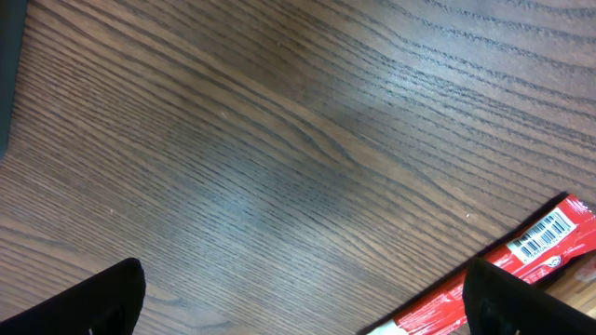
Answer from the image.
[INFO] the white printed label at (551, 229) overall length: 3 centimetres
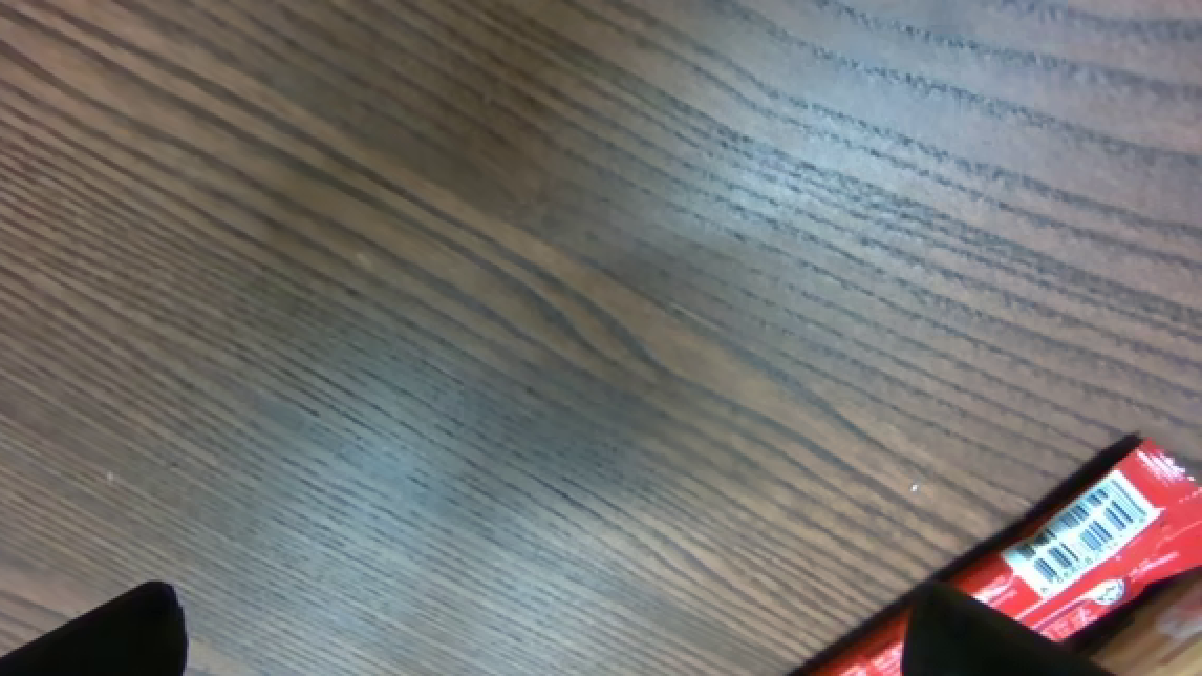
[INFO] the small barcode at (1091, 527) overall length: 3 centimetres
